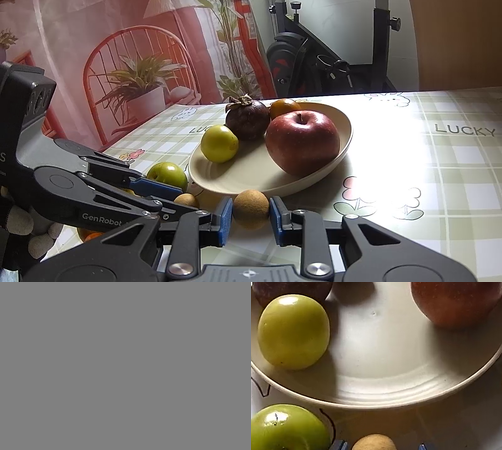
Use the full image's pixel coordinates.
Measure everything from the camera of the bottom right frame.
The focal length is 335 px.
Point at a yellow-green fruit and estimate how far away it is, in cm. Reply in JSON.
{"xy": [294, 332], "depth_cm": 19.0}
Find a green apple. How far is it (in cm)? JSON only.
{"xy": [283, 438], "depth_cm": 13.8}
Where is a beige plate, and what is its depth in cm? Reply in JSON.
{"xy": [388, 389], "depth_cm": 20.6}
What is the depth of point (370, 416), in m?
0.20
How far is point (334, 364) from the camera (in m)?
0.22
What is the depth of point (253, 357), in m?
0.20
